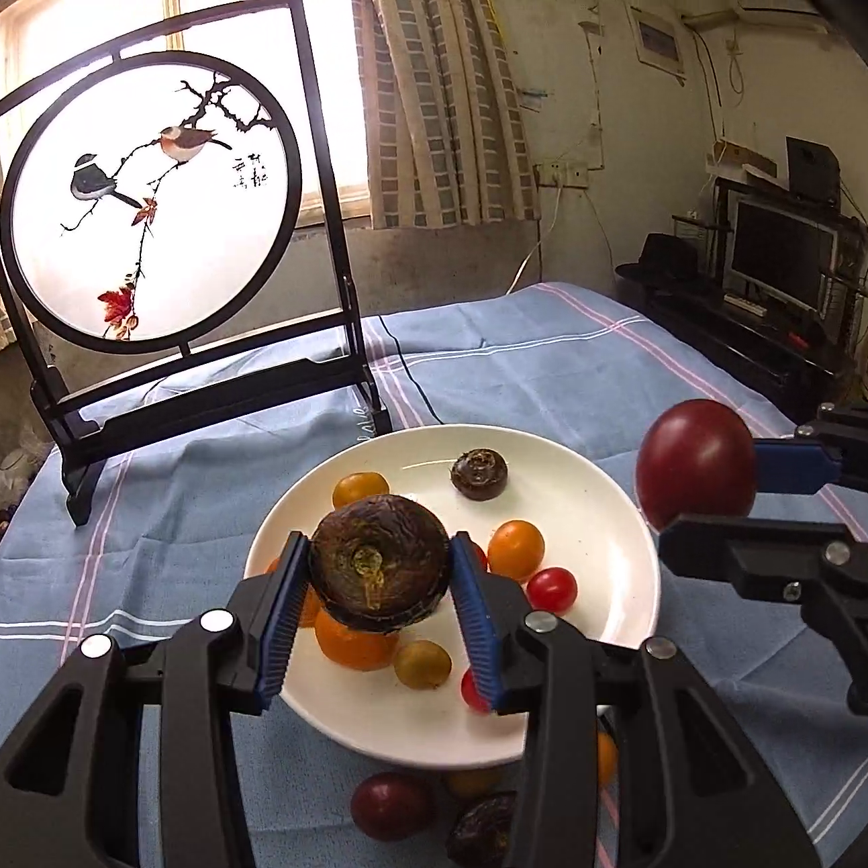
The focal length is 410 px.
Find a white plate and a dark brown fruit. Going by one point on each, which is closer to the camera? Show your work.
White plate: at (593, 528), depth ≈ 25.3 cm
Dark brown fruit: at (377, 556), depth ≈ 10.8 cm
Depths: 10.8 < 25.3
Closer to the camera: dark brown fruit
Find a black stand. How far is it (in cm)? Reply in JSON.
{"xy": [86, 444], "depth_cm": 38.2}
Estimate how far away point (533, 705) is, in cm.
6.2
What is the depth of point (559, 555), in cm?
25.0
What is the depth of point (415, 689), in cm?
19.3
